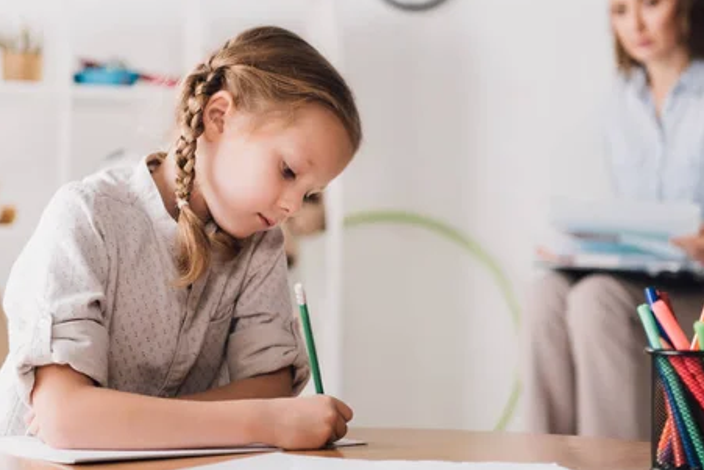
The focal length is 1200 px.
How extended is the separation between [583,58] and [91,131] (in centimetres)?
140

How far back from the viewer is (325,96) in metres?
1.32

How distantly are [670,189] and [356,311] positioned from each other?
94 centimetres

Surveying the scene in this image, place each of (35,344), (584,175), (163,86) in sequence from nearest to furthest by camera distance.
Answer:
(35,344)
(163,86)
(584,175)

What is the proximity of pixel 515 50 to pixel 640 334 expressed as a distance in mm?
908

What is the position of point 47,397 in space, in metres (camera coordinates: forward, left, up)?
(1.11, 0.28, -0.15)

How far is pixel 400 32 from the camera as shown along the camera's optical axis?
338 centimetres

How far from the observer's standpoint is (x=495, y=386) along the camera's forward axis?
3.41 meters

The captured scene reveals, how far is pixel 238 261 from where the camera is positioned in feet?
4.60

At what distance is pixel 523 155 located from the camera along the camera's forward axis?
3.44 metres

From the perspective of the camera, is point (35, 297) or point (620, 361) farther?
point (620, 361)

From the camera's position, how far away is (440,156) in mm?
3399

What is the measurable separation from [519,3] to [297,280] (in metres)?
1.03

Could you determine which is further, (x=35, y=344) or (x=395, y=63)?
(x=395, y=63)

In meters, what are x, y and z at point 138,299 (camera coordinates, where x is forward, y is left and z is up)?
(1.29, 0.23, -0.07)

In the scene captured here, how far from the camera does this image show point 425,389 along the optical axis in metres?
3.40

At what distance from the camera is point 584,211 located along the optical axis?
3.29 meters

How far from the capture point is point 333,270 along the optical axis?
2.97 m

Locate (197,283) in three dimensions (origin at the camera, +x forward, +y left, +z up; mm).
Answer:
(1341, 172, -54)

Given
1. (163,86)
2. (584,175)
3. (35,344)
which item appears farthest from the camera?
(584,175)

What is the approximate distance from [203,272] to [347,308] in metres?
2.04

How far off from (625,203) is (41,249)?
2287 mm
